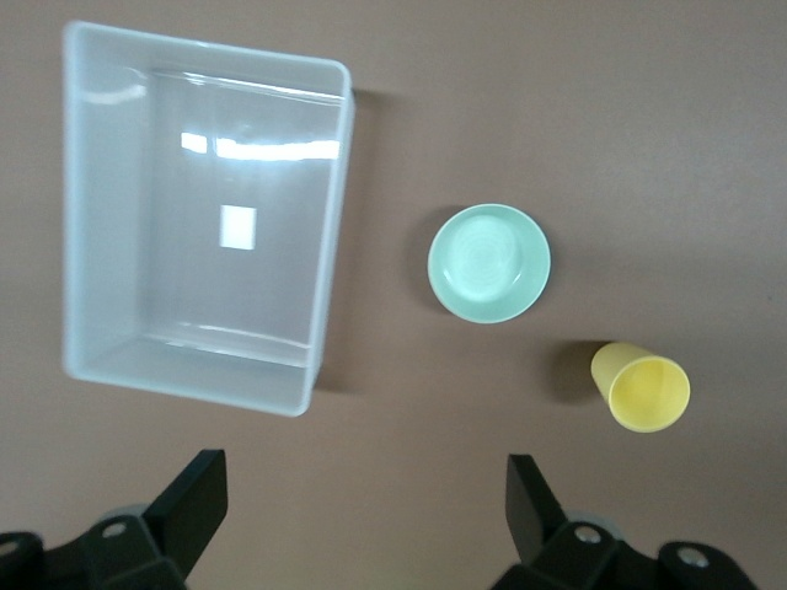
**How far off is the cup at (643, 386) from whoever took this picture, in meters? Number only.**
0.510

**The cup at (643, 386) is on the left or the right of the end effector?**
right

